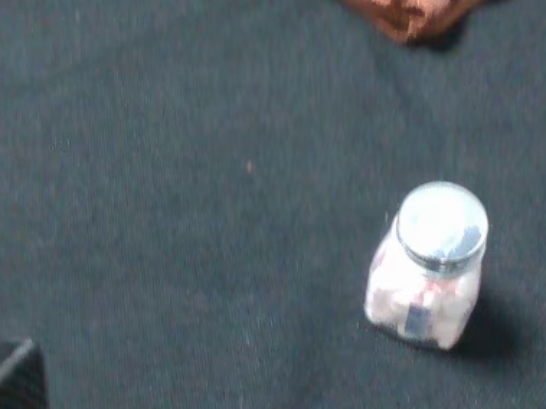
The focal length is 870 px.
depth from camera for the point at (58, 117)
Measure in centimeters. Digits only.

42.8

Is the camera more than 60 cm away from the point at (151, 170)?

No.

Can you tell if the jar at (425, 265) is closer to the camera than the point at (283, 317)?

Yes.

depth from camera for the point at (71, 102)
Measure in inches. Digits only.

17.0

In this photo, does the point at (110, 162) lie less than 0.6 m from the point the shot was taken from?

Yes.

